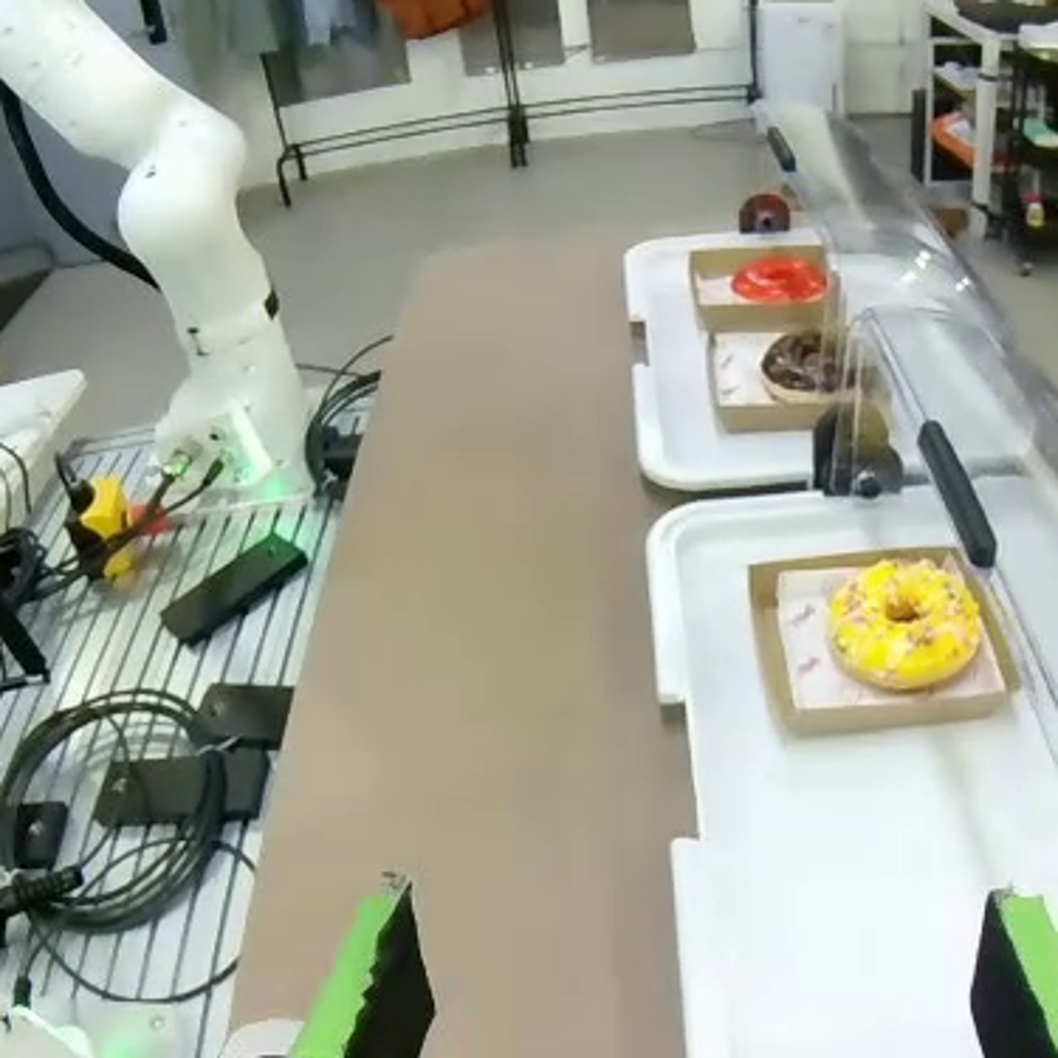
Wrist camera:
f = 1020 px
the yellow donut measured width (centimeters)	9.1
